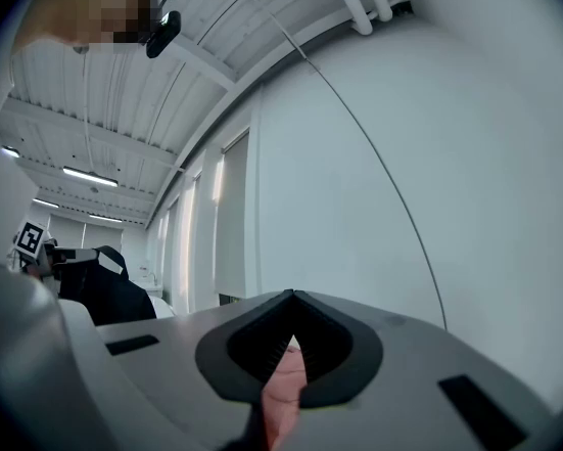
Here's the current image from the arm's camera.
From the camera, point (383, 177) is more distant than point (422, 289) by 0.122 m.
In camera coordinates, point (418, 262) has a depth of 0.355 m.
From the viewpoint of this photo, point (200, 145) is 1.999 m away.
